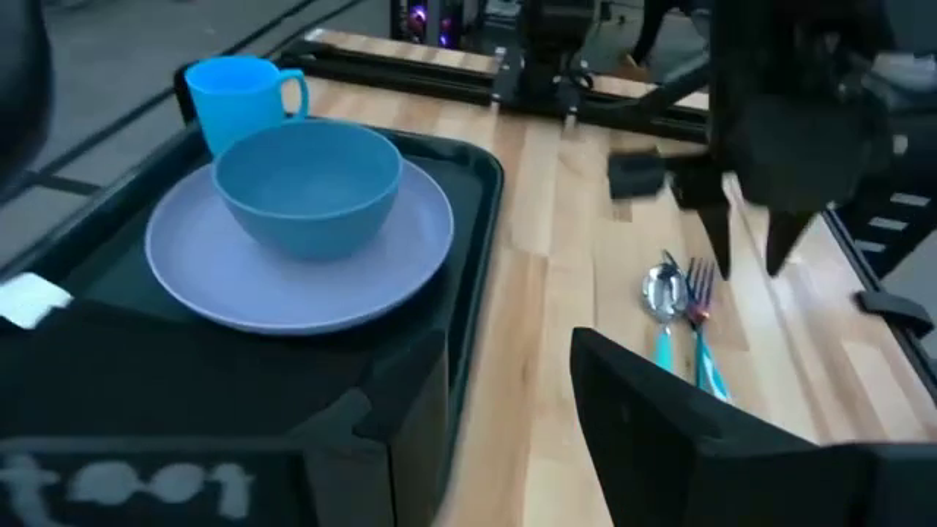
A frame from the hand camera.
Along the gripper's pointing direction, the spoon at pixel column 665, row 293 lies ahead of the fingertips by 11.0 inches.
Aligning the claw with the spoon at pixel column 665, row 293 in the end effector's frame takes 6.1 inches to the right and 4.1 inches down.
